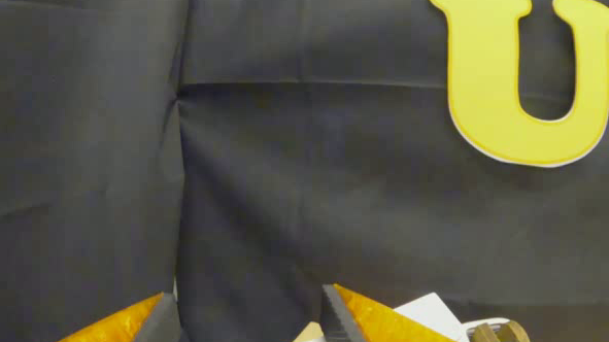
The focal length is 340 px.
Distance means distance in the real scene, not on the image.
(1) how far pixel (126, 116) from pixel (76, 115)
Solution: Looks like 11.7cm.
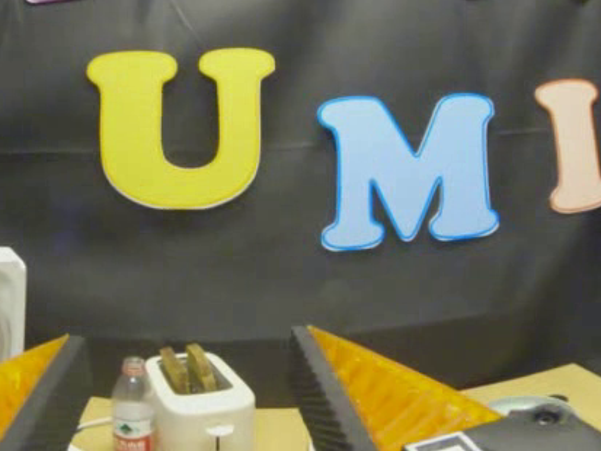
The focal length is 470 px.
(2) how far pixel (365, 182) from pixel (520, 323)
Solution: Looks like 52.6cm.
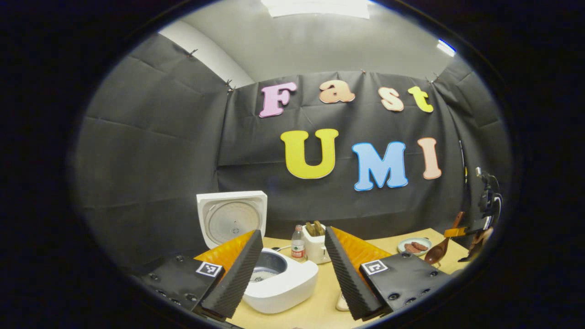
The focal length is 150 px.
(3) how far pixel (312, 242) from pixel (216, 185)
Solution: Looks like 87.9cm.
